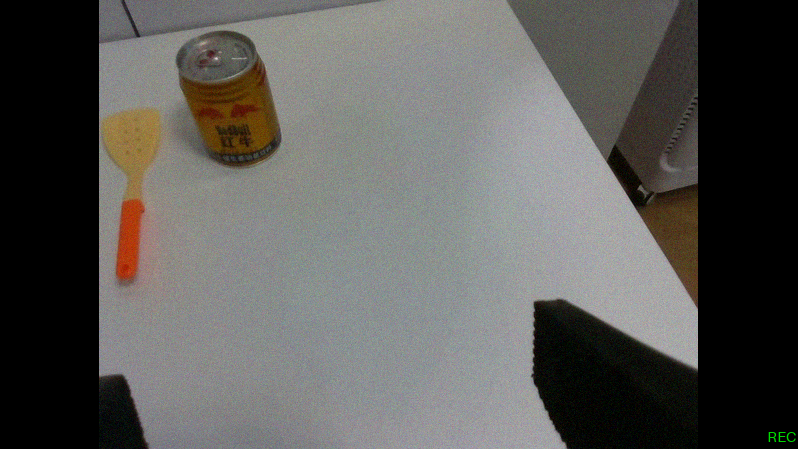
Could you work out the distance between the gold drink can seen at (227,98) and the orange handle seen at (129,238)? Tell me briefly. roughly 0.121 m
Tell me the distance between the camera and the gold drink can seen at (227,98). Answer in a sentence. It's roughly 0.403 m from the lens.
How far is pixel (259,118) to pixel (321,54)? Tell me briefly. roughly 0.144 m
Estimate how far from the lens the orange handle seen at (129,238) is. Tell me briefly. Somewhere near 0.406 m.
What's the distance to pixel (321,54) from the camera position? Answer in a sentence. That's 0.545 m.
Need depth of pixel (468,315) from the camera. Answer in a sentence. That's 0.371 m.
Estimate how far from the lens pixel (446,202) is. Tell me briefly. Looks like 0.429 m.
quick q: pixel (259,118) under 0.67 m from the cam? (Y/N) Y
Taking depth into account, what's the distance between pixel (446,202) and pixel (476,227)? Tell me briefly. Best guess: 0.032 m.
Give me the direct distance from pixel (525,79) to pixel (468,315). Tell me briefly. ~0.249 m
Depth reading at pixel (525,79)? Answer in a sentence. The depth is 0.516 m.
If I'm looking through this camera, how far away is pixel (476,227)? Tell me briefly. 0.414 m or so.
